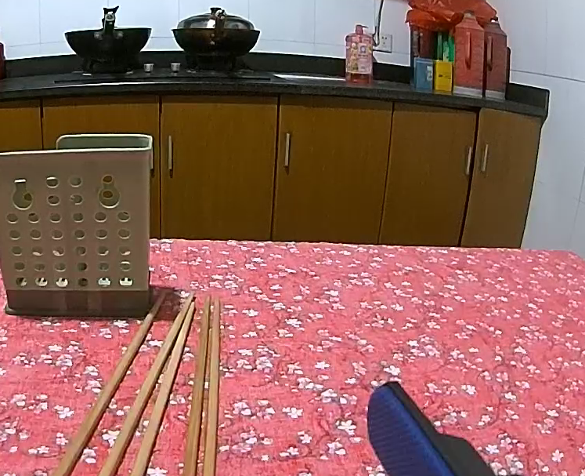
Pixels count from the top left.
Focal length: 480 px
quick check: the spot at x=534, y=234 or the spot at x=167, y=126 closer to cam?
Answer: spot at x=167, y=126
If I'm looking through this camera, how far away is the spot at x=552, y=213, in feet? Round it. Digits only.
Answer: 6
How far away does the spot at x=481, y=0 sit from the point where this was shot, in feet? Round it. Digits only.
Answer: 7
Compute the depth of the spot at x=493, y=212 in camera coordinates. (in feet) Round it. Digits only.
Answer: 6
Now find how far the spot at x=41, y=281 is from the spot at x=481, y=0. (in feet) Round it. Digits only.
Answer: 8
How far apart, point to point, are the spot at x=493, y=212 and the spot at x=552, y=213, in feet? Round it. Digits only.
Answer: 1
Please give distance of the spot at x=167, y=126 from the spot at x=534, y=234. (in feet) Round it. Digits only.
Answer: 5
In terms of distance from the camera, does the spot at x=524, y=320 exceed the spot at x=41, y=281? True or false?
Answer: True.
